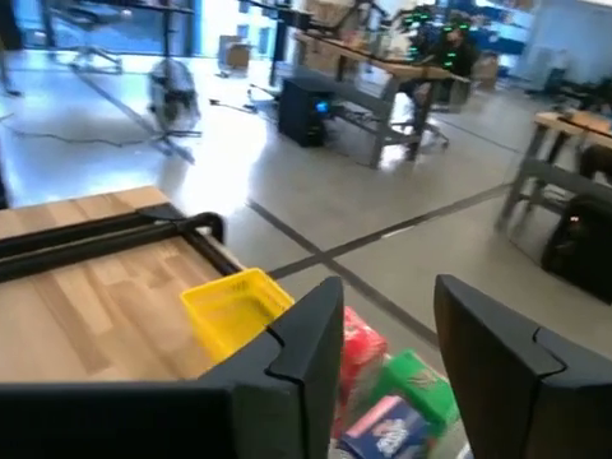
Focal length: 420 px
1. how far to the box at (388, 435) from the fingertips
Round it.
24 cm
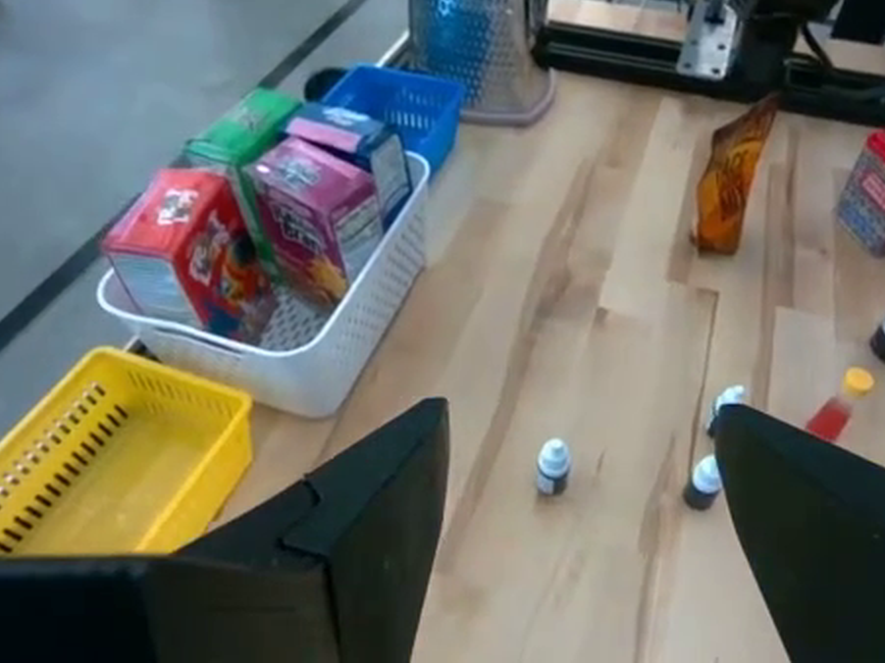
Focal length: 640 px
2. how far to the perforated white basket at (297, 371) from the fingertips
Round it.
28 cm
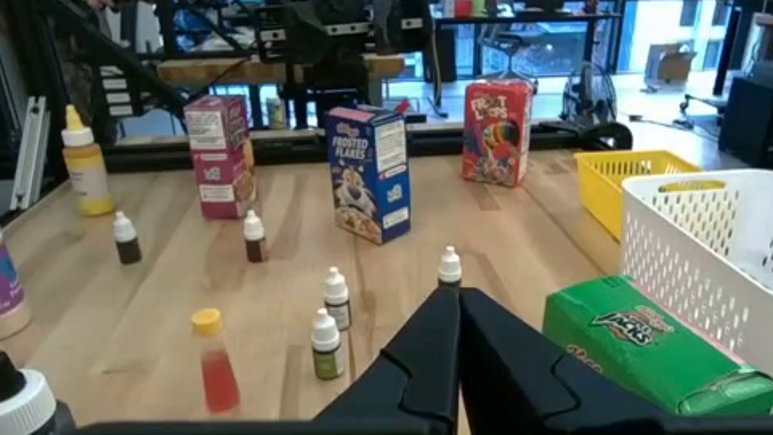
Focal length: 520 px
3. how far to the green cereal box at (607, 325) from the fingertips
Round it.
10 cm
